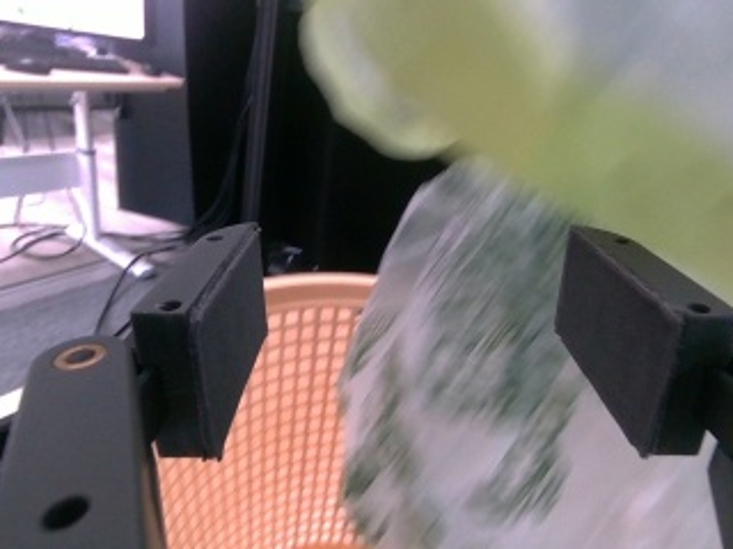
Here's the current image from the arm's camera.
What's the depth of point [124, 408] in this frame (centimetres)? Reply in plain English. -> The z-distance from the camera to point [124, 408] is 6 centimetres.
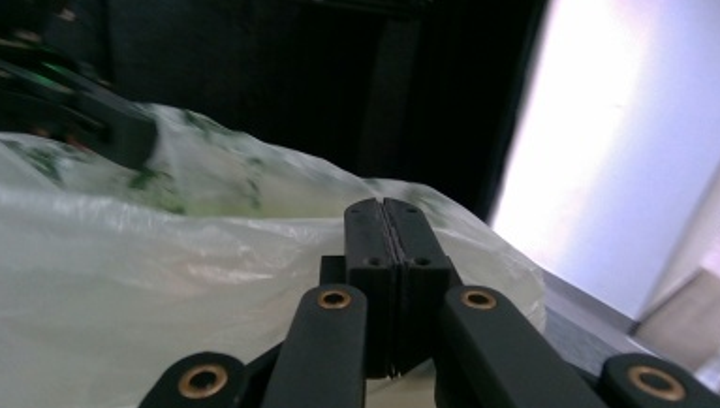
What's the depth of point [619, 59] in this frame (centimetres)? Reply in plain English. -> The z-distance from the camera to point [619, 59] is 146 centimetres.
